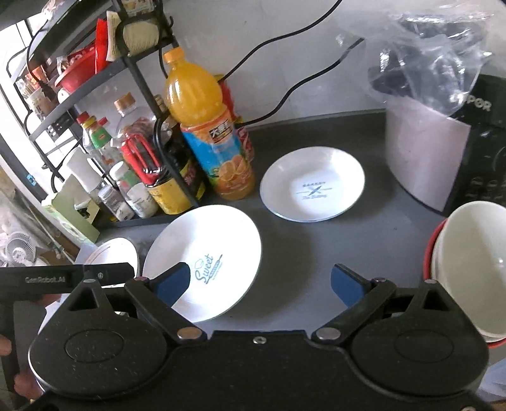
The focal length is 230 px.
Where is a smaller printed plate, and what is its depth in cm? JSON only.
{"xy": [311, 187], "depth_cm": 41.4}
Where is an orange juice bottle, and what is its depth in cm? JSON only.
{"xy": [206, 133], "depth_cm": 33.6}
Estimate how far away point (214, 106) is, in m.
0.322
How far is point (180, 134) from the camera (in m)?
0.401
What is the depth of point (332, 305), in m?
0.277
